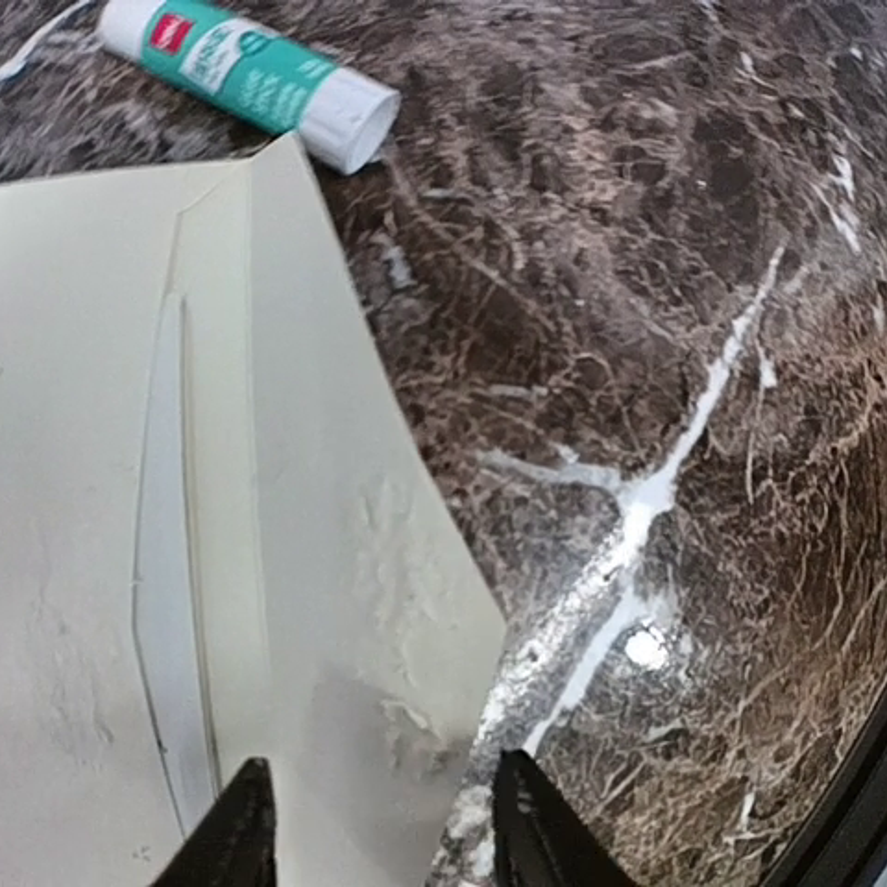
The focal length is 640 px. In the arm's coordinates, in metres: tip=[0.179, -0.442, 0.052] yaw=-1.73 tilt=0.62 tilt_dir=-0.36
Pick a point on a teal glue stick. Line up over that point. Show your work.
Teal glue stick: at (222, 56)
Where the gripper would land: (366, 736)
Error right in the image ≈ -0.034 m
Error up in the image ≈ 0.151 m
Image right, in the arm's axes = (cos(yaw), sin(yaw)) = (cos(-1.73), sin(-1.73)) = (-0.159, -0.987)
Image up, in the arm's axes = (-sin(yaw), cos(yaw)) = (0.987, -0.159)
Move = error right × image right + error up × image up = -0.034 × (-0.159, -0.987) + 0.151 × (0.987, -0.159) = (0.154, 0.010) m
Goal = tip + move = (0.179, -0.442) + (0.154, 0.010) = (0.333, -0.432) m
Distance to move = √(0.154² + 0.010²) = 0.154 m
Lined up before moving (within 0.02 m)? 0.154 ≥ 0.02, so no
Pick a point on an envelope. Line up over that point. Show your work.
Envelope: at (152, 546)
Where the gripper would land: (366, 736)
Error right in the image ≈ -0.045 m
Error up in the image ≈ 0.040 m
Image right, in the arm's axes = (cos(yaw), sin(yaw)) = (cos(-1.73), sin(-1.73)) = (-0.159, -0.987)
Image up, in the arm's axes = (-sin(yaw), cos(yaw)) = (0.987, -0.159)
Move = error right × image right + error up × image up = -0.045 × (-0.159, -0.987) + 0.040 × (0.987, -0.159) = (0.047, 0.038) m
Goal = tip + move = (0.179, -0.442) + (0.047, 0.038) = (0.226, -0.404) m
Distance to move = √(0.047² + 0.038²) = 0.060 m
Lined up before moving (within 0.02 m)? 0.060 ≥ 0.02, so no
